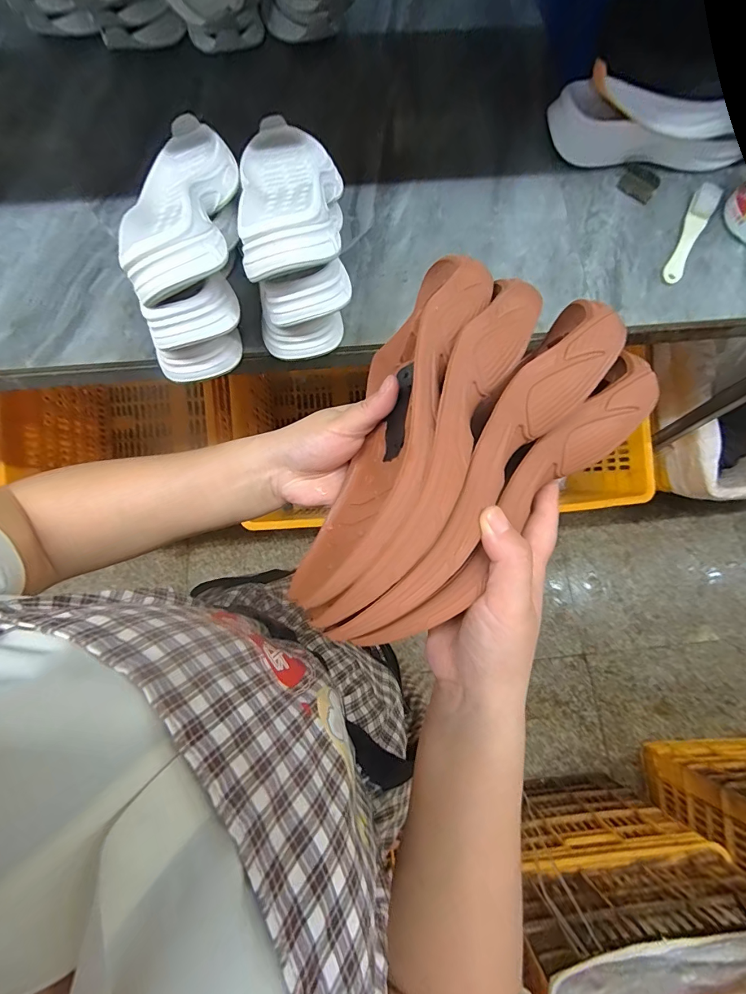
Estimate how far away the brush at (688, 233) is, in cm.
54.2
